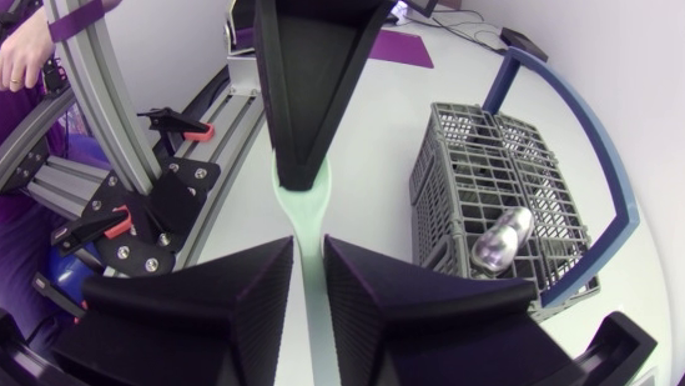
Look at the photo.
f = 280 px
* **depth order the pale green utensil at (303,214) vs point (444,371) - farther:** pale green utensil at (303,214)
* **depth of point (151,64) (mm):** 1224
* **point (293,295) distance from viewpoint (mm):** 265
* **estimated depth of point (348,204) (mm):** 343
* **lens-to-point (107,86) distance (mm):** 137
